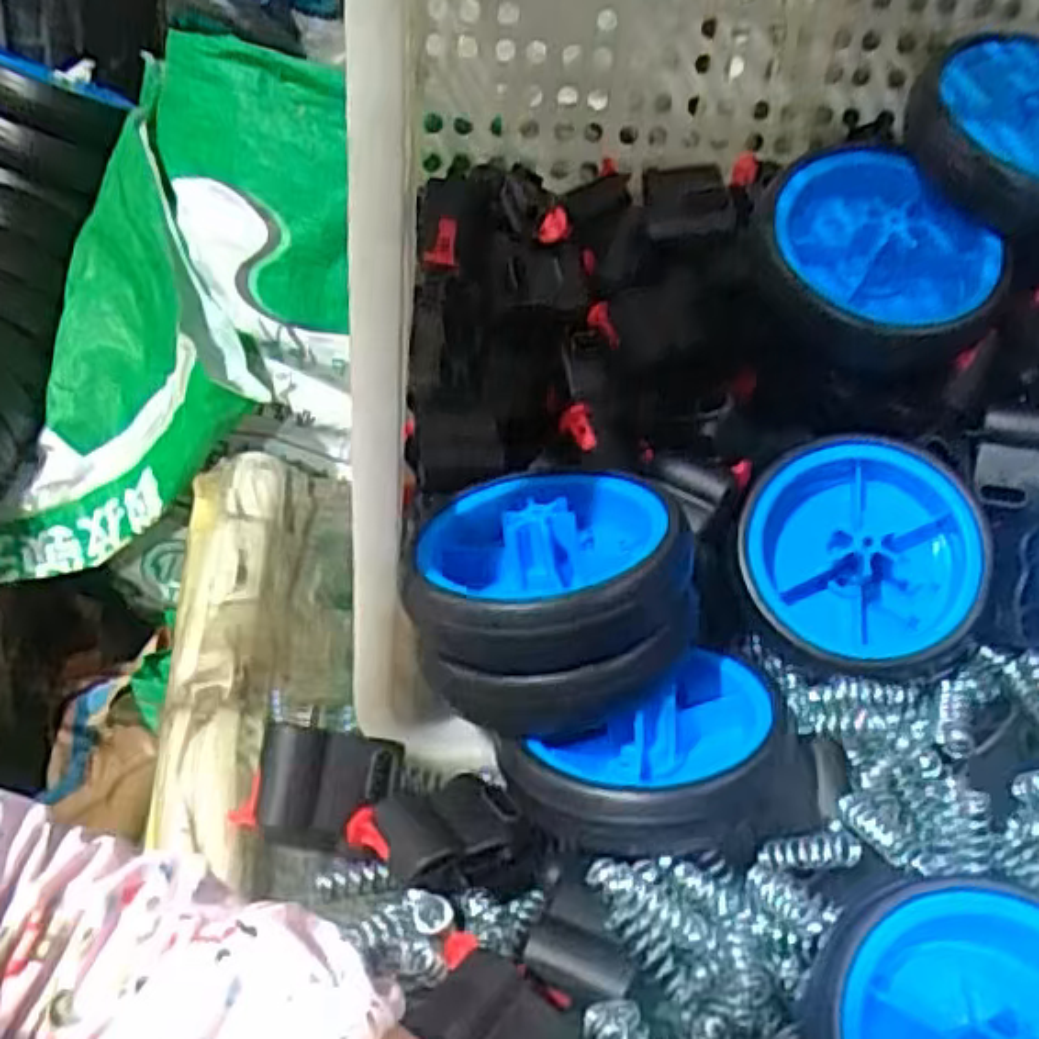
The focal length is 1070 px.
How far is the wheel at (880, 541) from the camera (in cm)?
55.3
